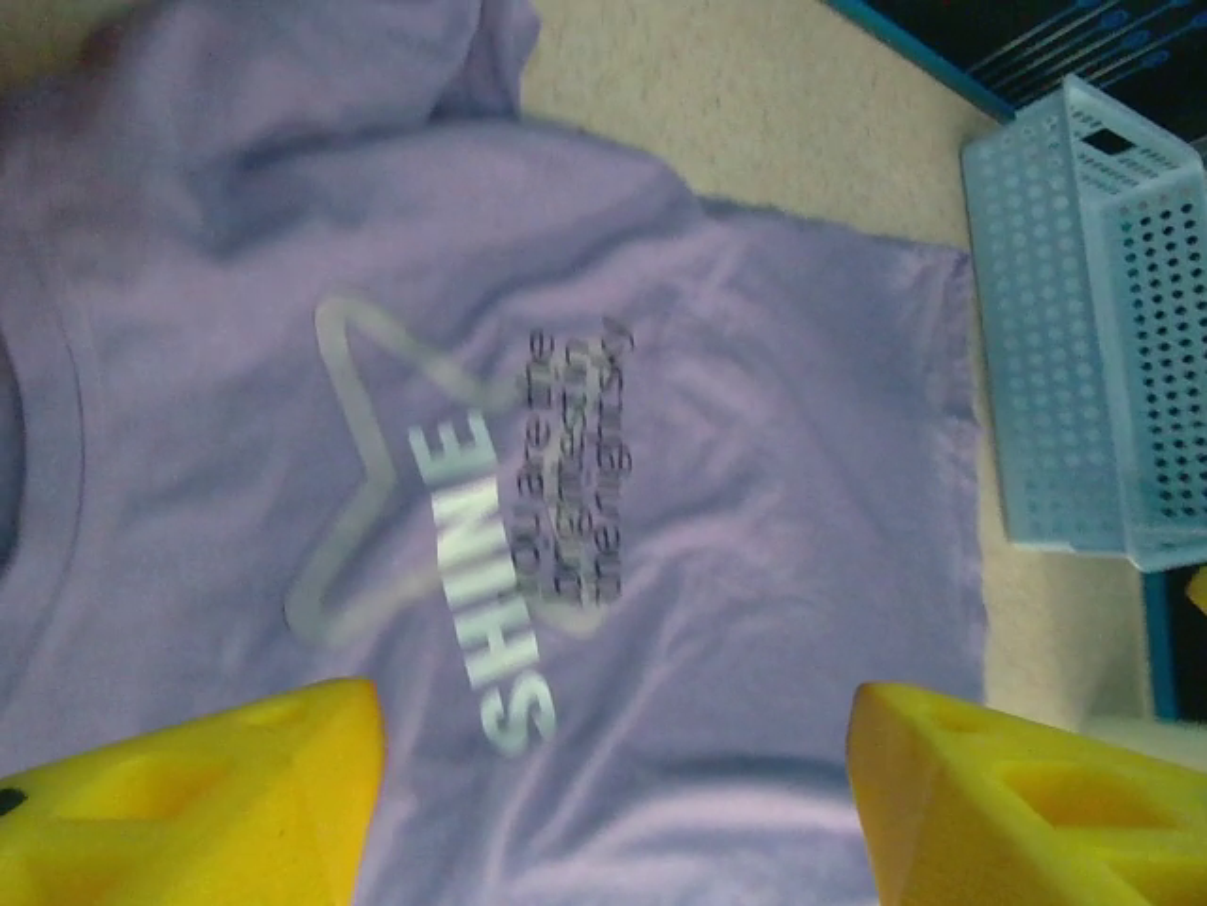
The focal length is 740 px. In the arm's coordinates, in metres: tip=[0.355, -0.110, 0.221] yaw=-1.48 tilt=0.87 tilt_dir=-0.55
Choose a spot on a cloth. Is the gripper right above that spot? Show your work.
Cloth: at (412, 391)
Where the gripper would land: (278, 635)
Gap right in the picture: about 0.043 m
Gap up in the picture: about 0.097 m
Picture right, in the arm's axes = (cos(yaw), sin(yaw)) = (cos(-1.48), sin(-1.48)) = (0.091, -0.996)
Picture up, in the arm's axes = (-sin(yaw), cos(yaw)) = (0.996, 0.091)
Move = gap right * picture right + gap up * picture up = 0.043 * (0.091, -0.996) + 0.097 * (0.996, 0.091) = (0.101, -0.034) m
Goal = tip + move = (0.355, -0.110) + (0.101, -0.034) = (0.456, -0.144) m
Distance to move = sqrt(0.101^2 + (-0.034)^2) = 0.107 m
Lined up (within 0.02 m)? 0.107 >= 0.02, so no
